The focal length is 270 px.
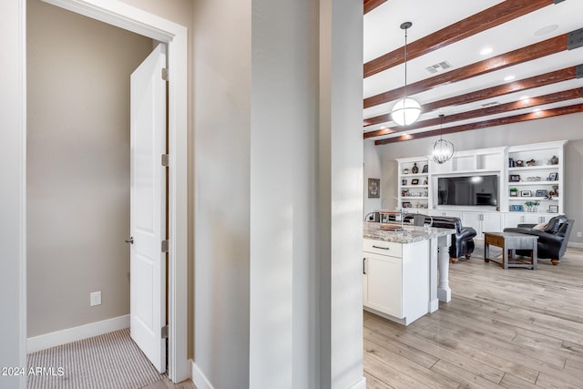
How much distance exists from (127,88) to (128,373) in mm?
2579

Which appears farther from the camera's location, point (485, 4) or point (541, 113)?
point (541, 113)

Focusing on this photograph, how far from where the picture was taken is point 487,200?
25.7ft

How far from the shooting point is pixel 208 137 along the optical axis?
177cm

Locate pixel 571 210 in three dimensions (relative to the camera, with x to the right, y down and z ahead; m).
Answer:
(7.12, 0.42, 6.76)

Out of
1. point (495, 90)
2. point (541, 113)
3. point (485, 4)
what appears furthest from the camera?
point (541, 113)

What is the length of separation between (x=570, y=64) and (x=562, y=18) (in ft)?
5.81

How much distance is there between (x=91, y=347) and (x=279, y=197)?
2.35 metres

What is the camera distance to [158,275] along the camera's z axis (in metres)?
2.01

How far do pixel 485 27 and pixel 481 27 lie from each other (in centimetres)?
5

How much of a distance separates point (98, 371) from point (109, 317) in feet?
2.25

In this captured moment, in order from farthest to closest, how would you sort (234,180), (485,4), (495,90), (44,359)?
(495,90), (485,4), (44,359), (234,180)

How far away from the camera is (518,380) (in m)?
1.95

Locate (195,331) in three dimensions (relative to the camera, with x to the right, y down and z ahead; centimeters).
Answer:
(-70, 99, 193)

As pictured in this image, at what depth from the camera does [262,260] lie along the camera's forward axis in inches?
54.4

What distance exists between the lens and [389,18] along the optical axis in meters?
3.23

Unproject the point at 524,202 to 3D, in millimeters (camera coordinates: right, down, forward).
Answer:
(6526, 230, 7457)

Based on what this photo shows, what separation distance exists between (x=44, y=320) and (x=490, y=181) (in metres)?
9.75

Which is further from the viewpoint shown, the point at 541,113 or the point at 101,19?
the point at 541,113

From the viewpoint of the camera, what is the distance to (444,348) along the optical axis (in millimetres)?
2350

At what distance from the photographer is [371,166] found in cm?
1028

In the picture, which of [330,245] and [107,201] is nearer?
[330,245]

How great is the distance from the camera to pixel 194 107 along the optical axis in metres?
1.97
